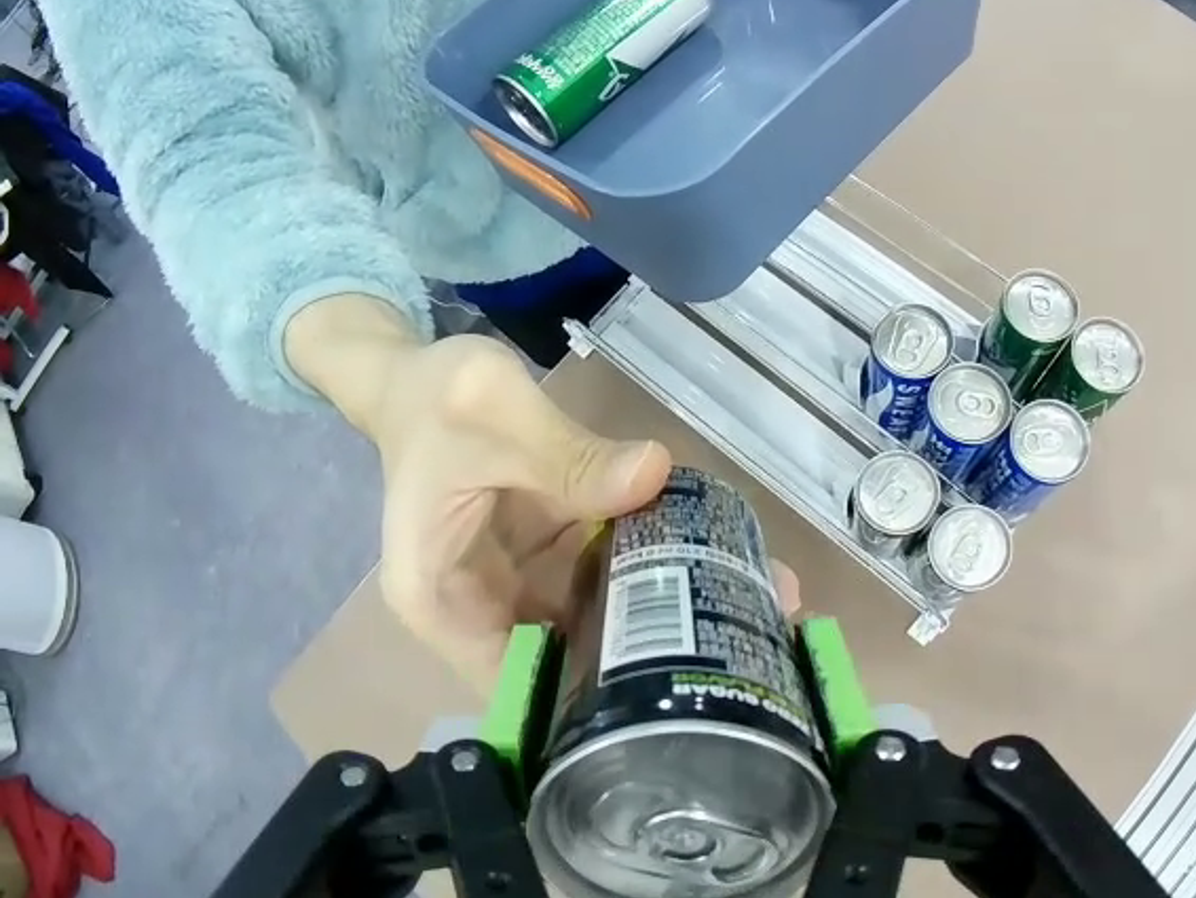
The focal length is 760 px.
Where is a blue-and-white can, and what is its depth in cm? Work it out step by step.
Location: (913, 341)
Opposite edges: (869, 353), (932, 381)
Size in the image = √((932 - 869)² + (381 - 353)²) = 69 px
True size ≈ 4.3 cm
Distance from the camera = focal length × true size / size in the image = 760 × 4.3 / 69 = 47.4 cm
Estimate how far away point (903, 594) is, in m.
0.537
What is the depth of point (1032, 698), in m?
0.502
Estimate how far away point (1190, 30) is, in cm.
64.4
